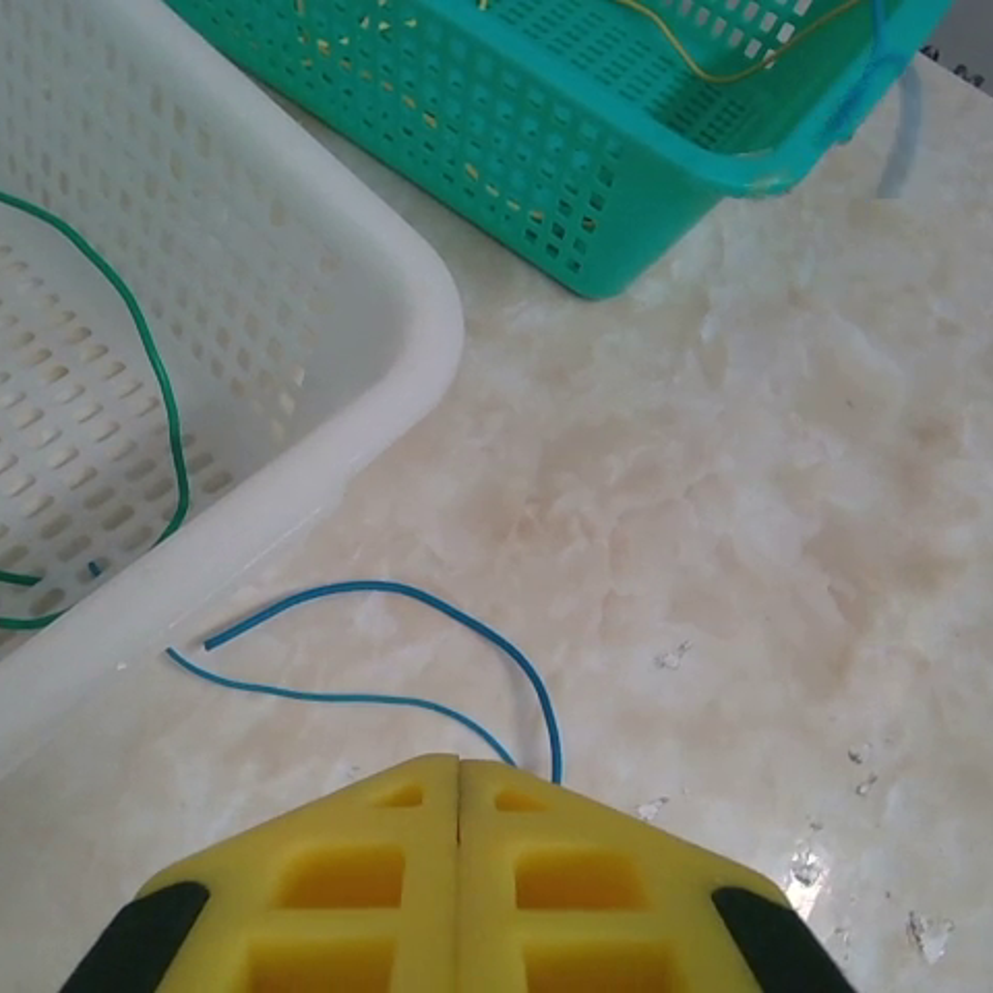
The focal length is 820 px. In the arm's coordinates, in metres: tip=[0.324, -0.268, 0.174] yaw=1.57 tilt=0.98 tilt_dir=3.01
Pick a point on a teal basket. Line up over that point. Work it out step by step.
Teal basket: at (553, 118)
Where the gripper would land: (347, 892)
Offset right in the image ~ 0.042 m
Offset up in the image ~ 0.220 m
Image right, in the arm's axes = (cos(yaw), sin(yaw)) = (cos(1.57), sin(1.57)) = (0.001, 1.000)
Image up, in the arm's axes = (-sin(yaw), cos(yaw)) = (-1.000, 0.001)
Move = offset right * image right + offset up * image up = 0.042 * (0.001, 1.000) + 0.220 * (-1.000, 0.001) = (-0.220, 0.042) m
New position = tip + move = (0.324, -0.268) + (-0.220, 0.042) = (0.104, -0.226) m
Distance to move = sqrt((-0.220)**2 + 0.042**2) = 0.224 m
Already lined up (within 0.02 m)? 0.224 >= 0.02, so no
